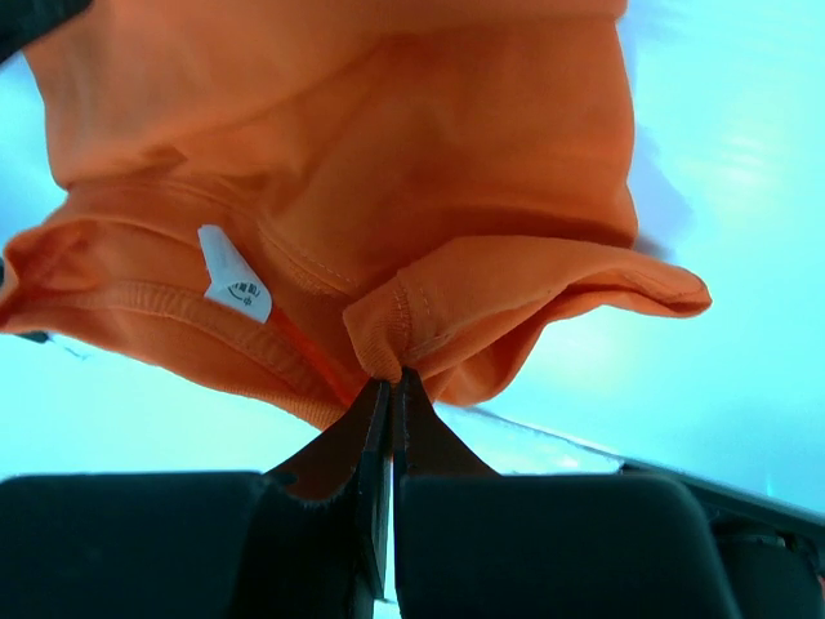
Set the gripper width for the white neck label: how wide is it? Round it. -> 2 cm
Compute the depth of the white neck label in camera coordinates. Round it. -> 20 cm
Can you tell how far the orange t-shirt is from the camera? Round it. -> 17 cm
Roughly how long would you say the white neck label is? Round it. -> 4 cm
